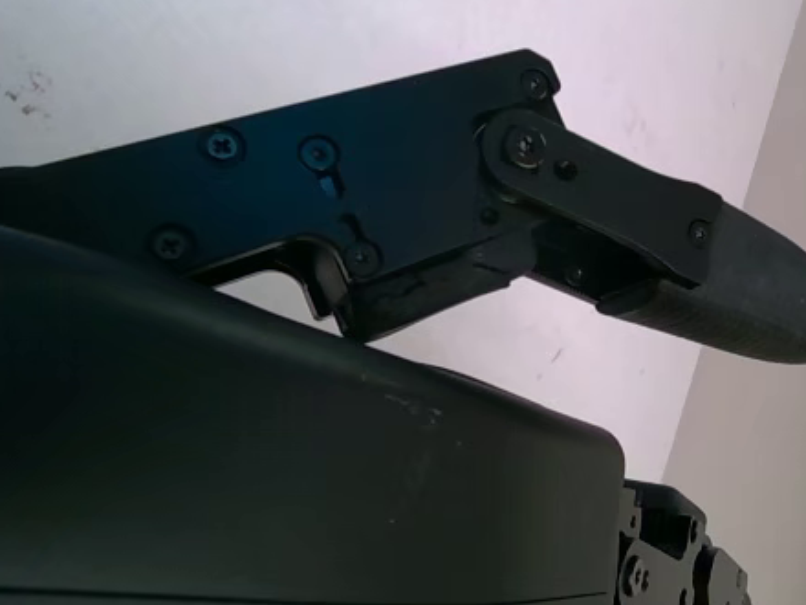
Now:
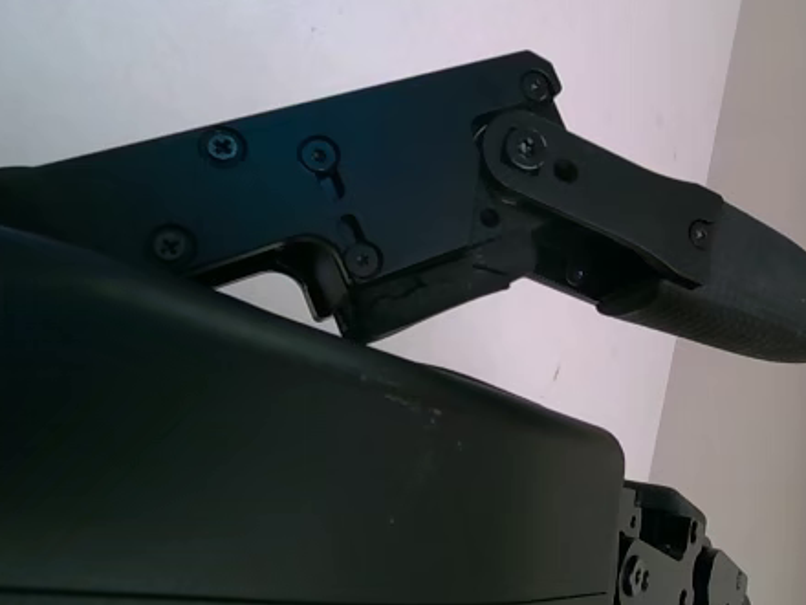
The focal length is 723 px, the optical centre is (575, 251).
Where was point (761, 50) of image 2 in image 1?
out of view
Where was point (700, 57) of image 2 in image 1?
[768, 9]
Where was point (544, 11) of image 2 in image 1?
out of view
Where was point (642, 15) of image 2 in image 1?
out of view
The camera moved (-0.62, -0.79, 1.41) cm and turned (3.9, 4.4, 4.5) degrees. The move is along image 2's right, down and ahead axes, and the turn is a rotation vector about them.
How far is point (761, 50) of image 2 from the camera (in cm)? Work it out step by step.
In image 1: out of view, so can't triangulate
Estimated depth ≈ 71.1 cm
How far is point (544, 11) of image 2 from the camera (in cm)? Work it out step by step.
In image 1: out of view, so can't triangulate
Estimated depth ≈ 39.3 cm
